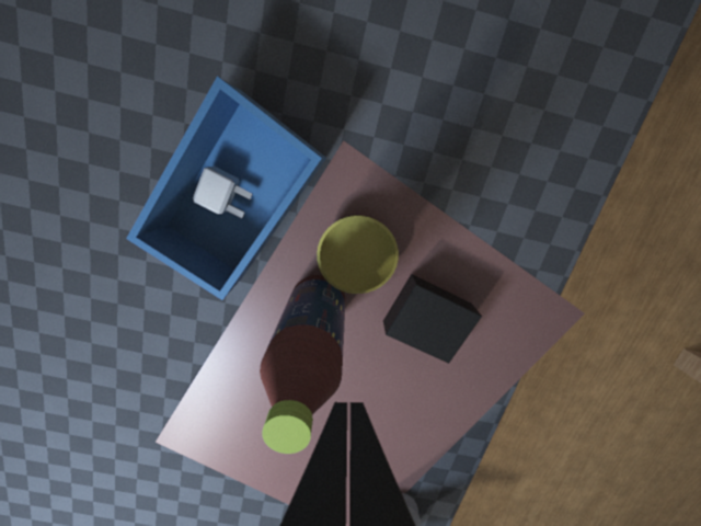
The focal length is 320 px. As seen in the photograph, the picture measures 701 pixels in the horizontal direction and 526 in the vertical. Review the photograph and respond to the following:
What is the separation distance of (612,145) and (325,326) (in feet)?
1.12

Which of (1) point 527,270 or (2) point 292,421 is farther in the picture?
(1) point 527,270

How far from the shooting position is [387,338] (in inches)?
15.89

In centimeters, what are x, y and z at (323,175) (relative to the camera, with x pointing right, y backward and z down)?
(-2.8, -34.3, -9.2)

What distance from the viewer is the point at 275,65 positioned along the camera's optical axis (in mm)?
312

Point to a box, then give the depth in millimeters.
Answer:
(431,319), 357 millimeters

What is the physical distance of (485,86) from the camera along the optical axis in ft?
1.04

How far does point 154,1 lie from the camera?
29.6 cm

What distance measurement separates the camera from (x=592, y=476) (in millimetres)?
1343

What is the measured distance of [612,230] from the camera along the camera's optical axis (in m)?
1.02

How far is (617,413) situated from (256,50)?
1648mm

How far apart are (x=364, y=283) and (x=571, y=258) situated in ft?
0.78

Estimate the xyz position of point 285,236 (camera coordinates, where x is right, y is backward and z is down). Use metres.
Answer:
(-0.073, -0.364, -0.030)

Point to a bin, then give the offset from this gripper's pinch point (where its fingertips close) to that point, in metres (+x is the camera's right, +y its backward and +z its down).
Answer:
(256, 171), offset (-0.097, -0.225, -0.150)

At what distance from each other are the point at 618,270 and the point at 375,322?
1.08 meters

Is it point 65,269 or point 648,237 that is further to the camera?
point 648,237

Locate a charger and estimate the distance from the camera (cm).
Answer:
(219, 191), 32.5 cm

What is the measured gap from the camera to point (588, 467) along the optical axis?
1328 millimetres

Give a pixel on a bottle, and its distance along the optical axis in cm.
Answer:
[302,363], 23.3 cm

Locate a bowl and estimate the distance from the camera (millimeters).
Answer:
[357,254], 366 millimeters

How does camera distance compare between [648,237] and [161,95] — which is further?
[648,237]

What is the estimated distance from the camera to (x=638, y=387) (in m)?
1.21
